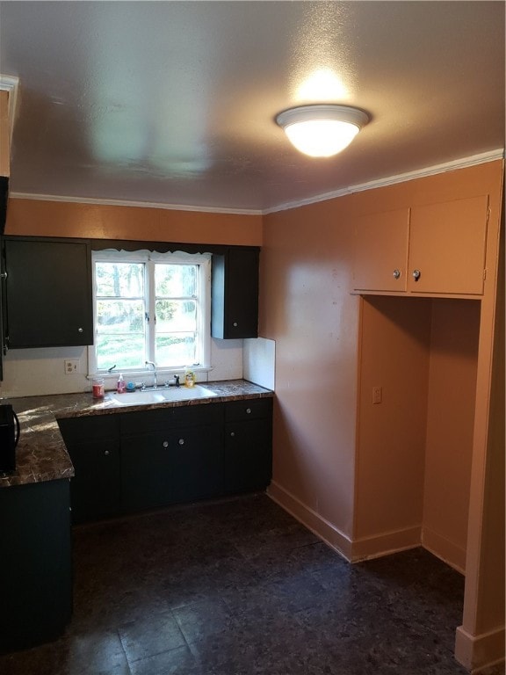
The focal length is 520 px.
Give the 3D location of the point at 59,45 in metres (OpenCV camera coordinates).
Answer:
(-0.50, -0.75, 1.34)

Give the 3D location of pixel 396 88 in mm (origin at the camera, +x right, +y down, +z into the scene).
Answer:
(448, -777, 1620)

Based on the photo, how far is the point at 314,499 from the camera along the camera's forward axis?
12.6ft

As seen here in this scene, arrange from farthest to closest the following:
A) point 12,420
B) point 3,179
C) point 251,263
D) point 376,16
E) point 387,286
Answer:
point 251,263 → point 387,286 → point 12,420 → point 3,179 → point 376,16

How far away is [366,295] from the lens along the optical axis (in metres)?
3.28

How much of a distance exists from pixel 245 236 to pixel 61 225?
1.45 meters

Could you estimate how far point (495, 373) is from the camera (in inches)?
94.2

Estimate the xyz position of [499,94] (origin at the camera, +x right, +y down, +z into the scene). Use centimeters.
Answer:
(79, -78, 166)

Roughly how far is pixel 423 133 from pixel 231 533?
2947 mm

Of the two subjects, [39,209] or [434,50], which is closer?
[434,50]

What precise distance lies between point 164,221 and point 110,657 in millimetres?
2952

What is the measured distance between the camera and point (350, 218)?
3.33m

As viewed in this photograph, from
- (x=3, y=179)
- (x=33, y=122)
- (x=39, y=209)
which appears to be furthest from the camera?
(x=39, y=209)

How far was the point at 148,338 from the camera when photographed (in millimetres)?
4430

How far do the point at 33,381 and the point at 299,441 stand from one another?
6.88 ft

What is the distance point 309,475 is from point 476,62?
3.05 m

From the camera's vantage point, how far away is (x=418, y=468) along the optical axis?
142 inches

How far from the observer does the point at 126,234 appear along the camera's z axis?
4008mm

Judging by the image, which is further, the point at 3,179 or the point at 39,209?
the point at 39,209

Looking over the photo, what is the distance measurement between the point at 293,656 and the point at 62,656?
113cm

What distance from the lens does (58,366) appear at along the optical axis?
405cm

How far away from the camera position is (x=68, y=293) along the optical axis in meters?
3.83

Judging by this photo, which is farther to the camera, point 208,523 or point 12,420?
point 208,523
